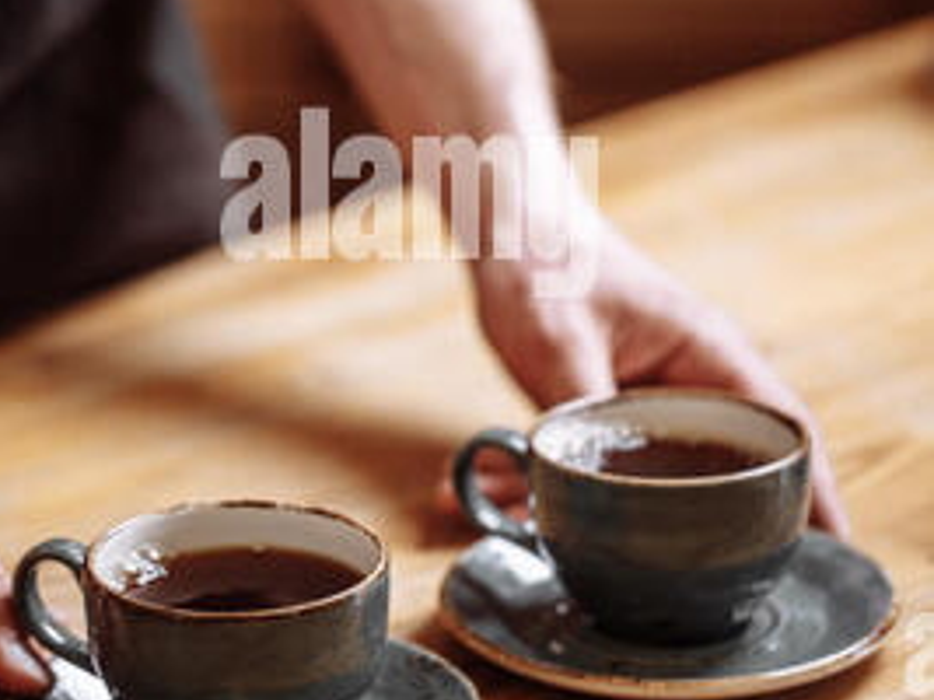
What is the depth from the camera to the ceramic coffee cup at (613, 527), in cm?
111.3
